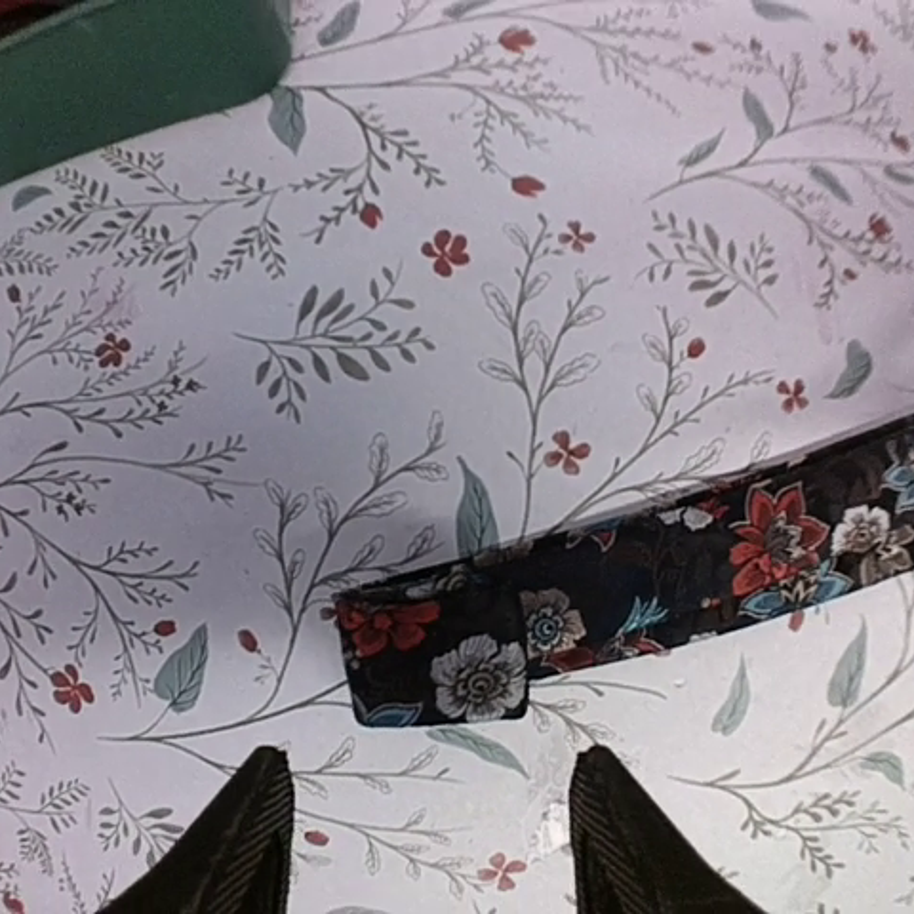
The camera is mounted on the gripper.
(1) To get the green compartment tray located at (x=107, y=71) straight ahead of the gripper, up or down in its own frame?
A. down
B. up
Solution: B
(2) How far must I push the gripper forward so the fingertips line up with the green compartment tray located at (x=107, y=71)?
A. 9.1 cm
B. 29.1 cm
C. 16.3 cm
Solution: C
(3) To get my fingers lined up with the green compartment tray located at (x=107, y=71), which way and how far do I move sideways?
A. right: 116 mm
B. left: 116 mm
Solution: B
